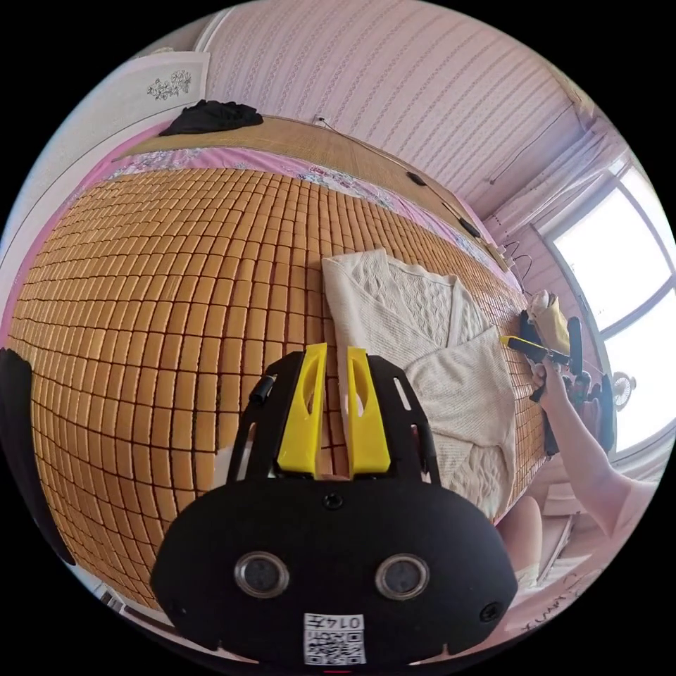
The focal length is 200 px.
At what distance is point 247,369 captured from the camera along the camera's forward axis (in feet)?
0.672

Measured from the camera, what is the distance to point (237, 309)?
0.732 feet

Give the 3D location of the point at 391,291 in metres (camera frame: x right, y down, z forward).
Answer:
(0.094, -0.095, 0.343)

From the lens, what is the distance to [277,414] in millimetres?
75

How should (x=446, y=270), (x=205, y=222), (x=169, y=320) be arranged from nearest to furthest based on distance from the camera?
(x=169, y=320), (x=205, y=222), (x=446, y=270)

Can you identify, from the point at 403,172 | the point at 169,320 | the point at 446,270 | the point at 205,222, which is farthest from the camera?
the point at 403,172

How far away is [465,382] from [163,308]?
0.505m

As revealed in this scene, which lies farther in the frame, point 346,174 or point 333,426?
point 346,174

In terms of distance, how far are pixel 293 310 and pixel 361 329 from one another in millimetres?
96

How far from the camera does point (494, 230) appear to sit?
1315mm

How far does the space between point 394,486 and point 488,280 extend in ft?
2.977

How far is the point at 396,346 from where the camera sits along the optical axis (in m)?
0.298

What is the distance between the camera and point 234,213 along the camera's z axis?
278 millimetres

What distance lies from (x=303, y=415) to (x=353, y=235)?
400 millimetres

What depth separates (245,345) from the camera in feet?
0.700

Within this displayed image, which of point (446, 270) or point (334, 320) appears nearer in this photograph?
point (334, 320)

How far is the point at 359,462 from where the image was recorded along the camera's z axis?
61mm

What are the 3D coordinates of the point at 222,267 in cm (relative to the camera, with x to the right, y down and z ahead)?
(-16.2, -10.5, 23.3)

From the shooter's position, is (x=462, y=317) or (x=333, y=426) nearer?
(x=333, y=426)

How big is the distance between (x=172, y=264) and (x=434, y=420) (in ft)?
1.485

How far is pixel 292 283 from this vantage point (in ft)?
0.883

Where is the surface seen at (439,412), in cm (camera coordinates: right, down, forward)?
(16.0, 11.0, 28.6)

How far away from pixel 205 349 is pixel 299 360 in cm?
15.7
